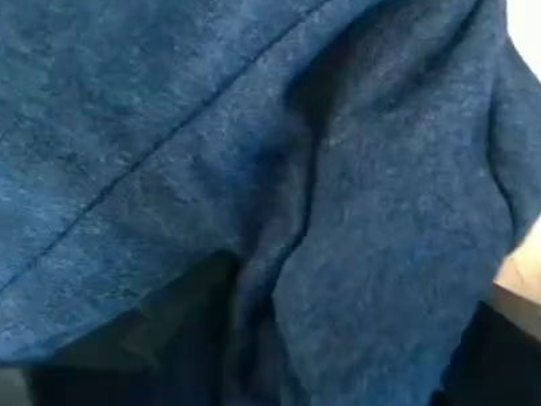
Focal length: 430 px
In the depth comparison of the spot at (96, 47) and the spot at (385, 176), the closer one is the spot at (385, 176).
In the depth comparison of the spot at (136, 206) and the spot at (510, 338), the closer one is the spot at (510, 338).
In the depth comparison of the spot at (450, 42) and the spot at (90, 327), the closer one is the spot at (450, 42).
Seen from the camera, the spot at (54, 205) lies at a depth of 4.4 in.
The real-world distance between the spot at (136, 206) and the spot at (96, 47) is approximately 1.5 in.
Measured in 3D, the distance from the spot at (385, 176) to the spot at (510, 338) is 1.3 in.
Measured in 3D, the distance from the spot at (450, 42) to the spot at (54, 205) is 3.9 in.
